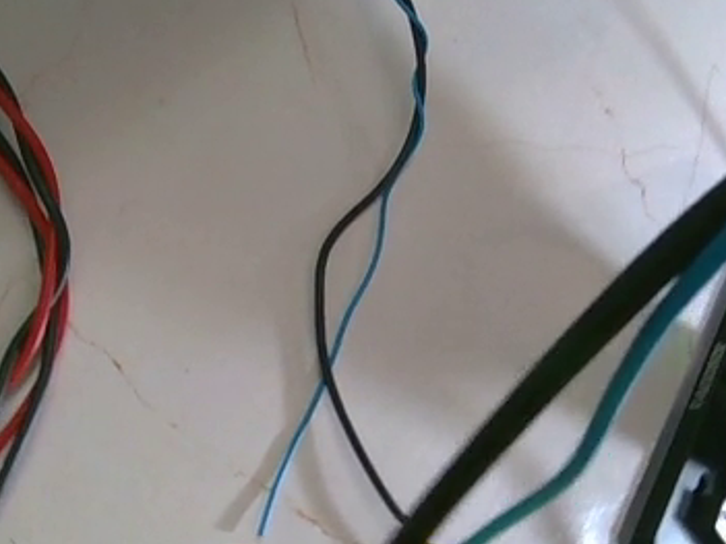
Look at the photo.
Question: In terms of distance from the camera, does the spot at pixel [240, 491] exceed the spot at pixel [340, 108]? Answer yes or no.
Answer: no

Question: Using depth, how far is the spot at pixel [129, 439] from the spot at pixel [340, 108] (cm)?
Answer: 13.6 centimeters

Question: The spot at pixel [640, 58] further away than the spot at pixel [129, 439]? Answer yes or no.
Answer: yes

